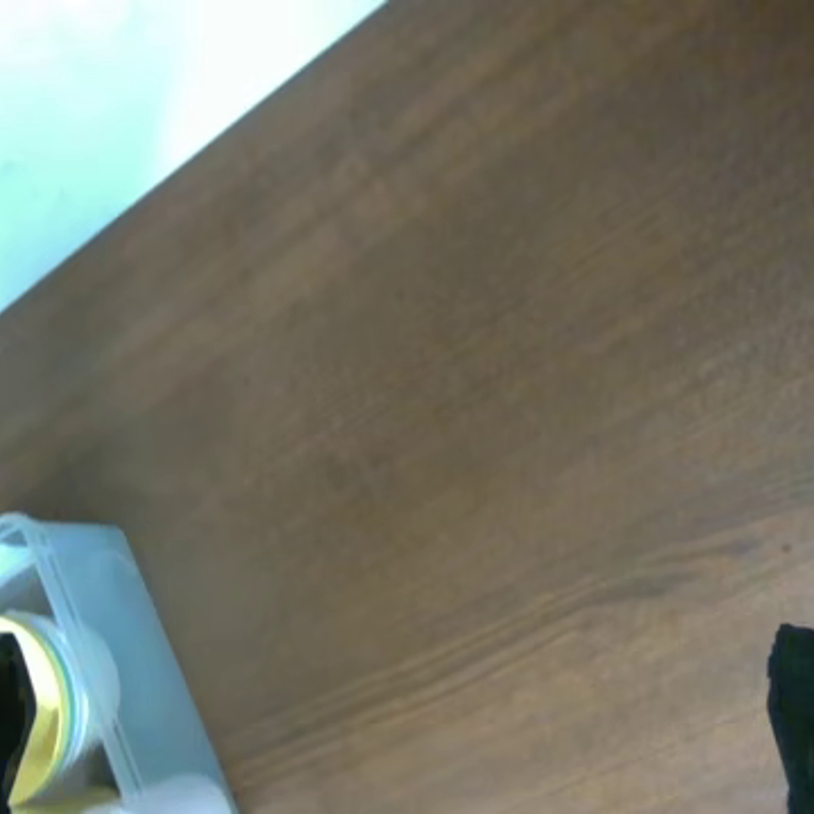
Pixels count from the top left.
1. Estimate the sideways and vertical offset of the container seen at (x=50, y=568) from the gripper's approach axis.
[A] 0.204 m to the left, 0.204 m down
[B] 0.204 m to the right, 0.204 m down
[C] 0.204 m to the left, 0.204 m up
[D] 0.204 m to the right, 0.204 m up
A
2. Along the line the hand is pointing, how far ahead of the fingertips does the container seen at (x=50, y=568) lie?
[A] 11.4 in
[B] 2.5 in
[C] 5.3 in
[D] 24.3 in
A
